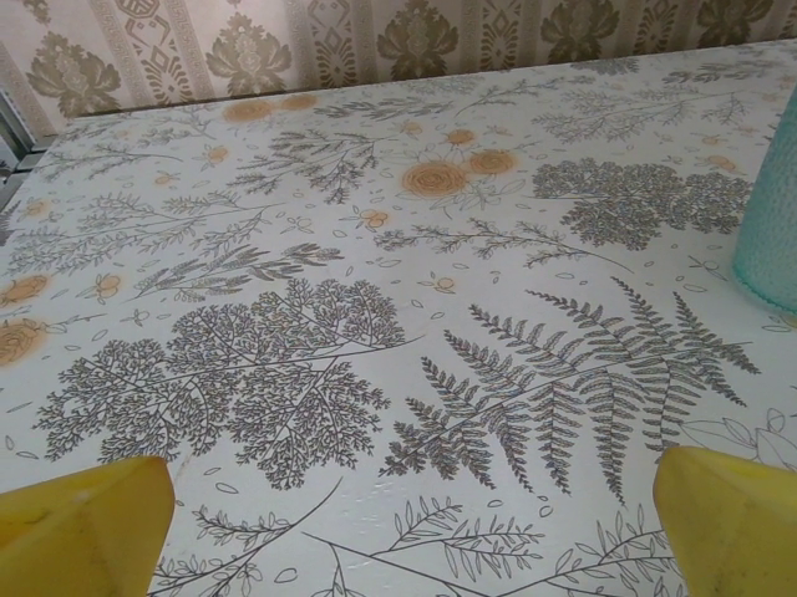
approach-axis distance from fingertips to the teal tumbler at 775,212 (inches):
4.7
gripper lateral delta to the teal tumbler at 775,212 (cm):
right: 14.6
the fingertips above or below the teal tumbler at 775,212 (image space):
below
